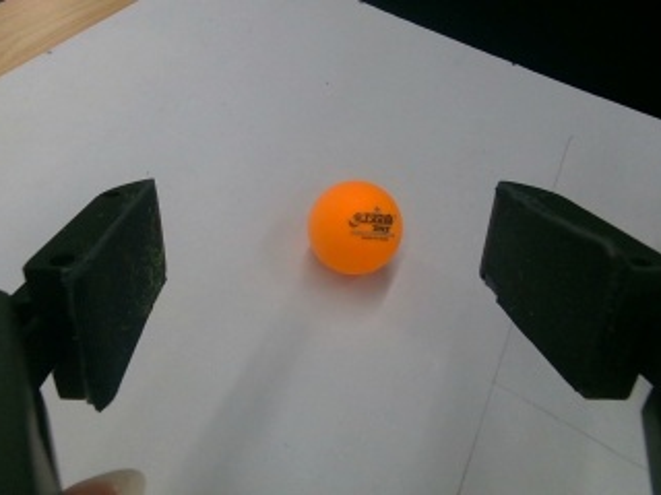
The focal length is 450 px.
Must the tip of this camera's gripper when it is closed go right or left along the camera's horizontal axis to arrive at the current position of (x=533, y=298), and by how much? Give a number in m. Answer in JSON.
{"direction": "right", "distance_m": 0.046}

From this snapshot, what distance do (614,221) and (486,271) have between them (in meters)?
0.190

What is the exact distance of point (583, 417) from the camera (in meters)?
0.188

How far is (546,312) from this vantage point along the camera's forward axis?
9.3 cm

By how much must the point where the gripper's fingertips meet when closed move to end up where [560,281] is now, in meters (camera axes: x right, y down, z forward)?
(0.048, 0.011, -0.018)

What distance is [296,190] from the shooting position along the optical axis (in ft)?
0.755

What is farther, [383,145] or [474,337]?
[383,145]

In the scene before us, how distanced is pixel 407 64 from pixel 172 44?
16.1 cm

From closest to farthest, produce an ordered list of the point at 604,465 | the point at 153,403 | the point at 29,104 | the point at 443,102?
1. the point at 153,403
2. the point at 604,465
3. the point at 29,104
4. the point at 443,102

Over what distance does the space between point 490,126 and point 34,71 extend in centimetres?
27.9

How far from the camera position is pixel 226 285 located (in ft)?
0.624

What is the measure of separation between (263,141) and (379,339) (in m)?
0.127

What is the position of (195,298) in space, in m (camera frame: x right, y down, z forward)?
(-0.057, 0.021, 0.184)

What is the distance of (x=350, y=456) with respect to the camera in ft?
0.527

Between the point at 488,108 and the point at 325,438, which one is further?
the point at 488,108

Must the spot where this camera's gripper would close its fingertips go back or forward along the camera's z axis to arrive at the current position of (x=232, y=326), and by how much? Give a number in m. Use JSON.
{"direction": "forward", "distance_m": 0.072}

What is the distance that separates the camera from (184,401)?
159mm

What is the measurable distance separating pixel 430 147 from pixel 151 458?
21.6 centimetres

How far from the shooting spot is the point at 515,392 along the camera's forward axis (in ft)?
0.617

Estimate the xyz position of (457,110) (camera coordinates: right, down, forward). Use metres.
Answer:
(0.082, -0.089, 0.297)

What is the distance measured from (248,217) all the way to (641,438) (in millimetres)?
188

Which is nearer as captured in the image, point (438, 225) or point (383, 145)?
point (438, 225)

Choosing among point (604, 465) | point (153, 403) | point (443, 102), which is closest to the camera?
point (153, 403)

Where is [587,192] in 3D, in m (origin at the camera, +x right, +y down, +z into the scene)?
(0.149, -0.032, 0.272)

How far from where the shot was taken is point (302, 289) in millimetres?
197

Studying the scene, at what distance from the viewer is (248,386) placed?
6.59 inches

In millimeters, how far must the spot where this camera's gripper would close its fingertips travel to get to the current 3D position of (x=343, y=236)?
70
